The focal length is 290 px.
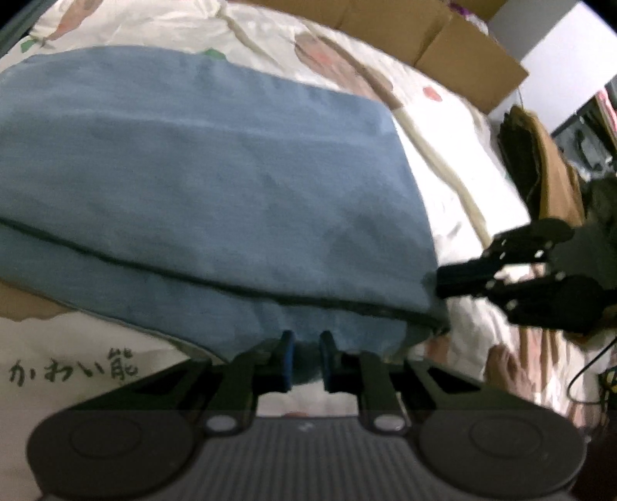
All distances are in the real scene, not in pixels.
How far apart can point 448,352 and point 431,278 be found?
64 millimetres

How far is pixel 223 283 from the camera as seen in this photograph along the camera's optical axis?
153 mm

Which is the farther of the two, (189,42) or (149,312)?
(189,42)

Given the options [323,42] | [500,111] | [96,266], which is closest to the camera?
[96,266]

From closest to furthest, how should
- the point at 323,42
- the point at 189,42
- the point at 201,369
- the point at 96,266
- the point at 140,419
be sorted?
the point at 140,419, the point at 201,369, the point at 96,266, the point at 189,42, the point at 323,42

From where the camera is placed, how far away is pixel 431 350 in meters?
0.200

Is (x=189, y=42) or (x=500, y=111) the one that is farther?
(x=500, y=111)

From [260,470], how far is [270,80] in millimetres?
283

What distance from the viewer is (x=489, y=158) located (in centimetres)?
42.4

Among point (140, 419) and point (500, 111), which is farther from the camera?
point (500, 111)

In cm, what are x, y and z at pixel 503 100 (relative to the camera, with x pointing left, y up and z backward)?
(-47.2, 40.3, -45.9)

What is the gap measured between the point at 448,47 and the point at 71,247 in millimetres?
714

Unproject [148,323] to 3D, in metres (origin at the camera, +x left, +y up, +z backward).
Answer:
(0.085, -0.029, -0.136)

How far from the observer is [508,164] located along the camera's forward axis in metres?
0.450

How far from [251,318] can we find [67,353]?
0.371ft

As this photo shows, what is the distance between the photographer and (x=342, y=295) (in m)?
0.173

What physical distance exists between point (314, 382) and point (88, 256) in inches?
6.03

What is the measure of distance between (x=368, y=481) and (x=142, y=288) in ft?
0.477

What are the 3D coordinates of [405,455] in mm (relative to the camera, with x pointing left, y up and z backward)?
(-21, -38, -47)

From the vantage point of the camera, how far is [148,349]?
0.439 ft

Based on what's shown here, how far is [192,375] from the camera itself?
78 mm

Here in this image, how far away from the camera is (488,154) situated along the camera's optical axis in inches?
16.80

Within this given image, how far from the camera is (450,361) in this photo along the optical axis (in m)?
0.203
